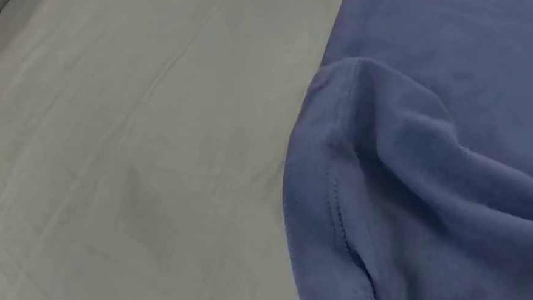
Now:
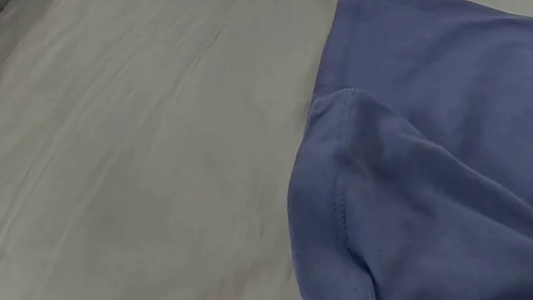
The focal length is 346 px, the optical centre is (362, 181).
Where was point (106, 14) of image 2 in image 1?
[81, 18]
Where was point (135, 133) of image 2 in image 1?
[79, 177]
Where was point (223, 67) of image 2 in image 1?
[186, 89]
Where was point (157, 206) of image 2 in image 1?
[92, 282]
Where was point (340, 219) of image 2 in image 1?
moved
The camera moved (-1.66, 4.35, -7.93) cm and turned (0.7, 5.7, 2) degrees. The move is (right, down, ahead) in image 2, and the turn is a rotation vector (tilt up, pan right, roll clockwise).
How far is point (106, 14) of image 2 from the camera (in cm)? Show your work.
Match in image 1: (81, 18)
Lens distortion: too large to triangulate
Depth by eye ≈ 30.3 cm
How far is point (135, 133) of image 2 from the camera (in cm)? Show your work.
Match in image 1: (79, 177)
Lens distortion: too large to triangulate
Depth by eye ≈ 23.0 cm
